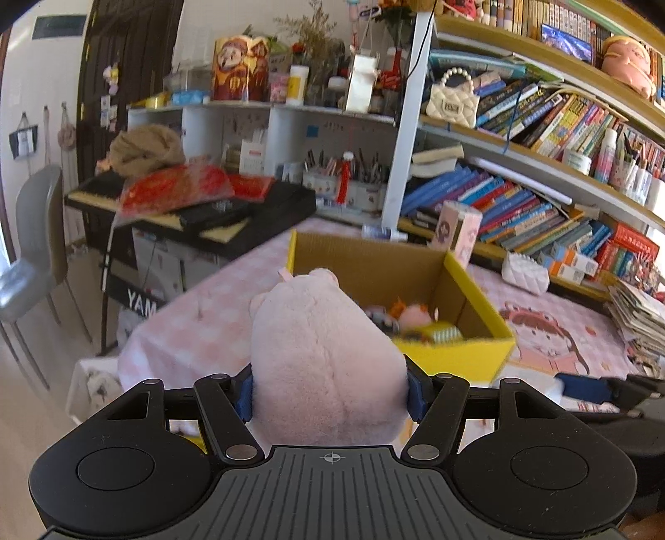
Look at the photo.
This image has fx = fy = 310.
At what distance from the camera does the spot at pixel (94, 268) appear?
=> 169.8cm
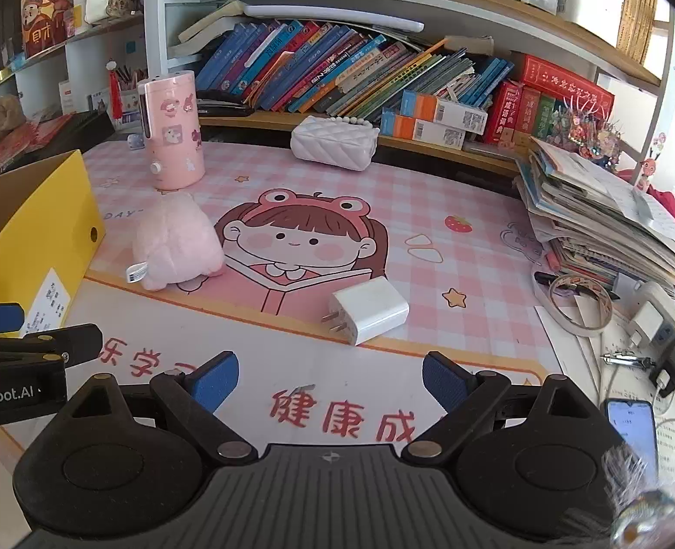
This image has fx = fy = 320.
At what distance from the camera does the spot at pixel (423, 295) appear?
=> 29.5cm
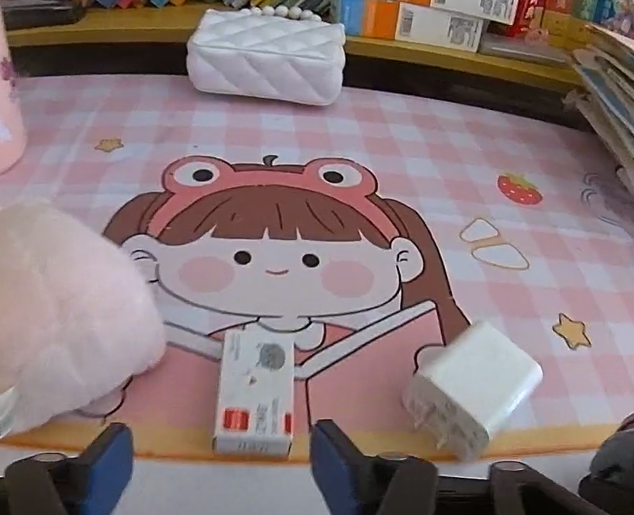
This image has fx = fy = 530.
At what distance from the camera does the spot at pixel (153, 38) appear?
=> 45.4cm
